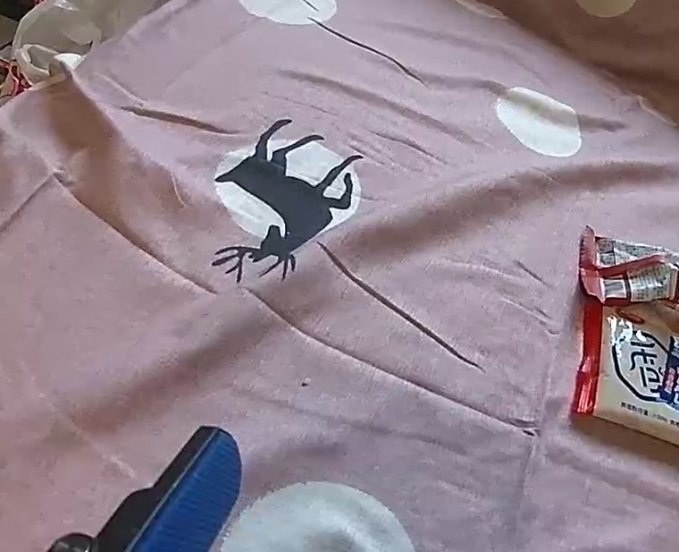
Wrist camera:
(1) Determine whether the point at (x=467, y=118) or the white packet seen at (x=649, y=379) is closer to the camera. Answer absent if you can't see it.
Solution: Between the point at (x=467, y=118) and the white packet seen at (x=649, y=379), the one more in the foreground is the white packet seen at (x=649, y=379).
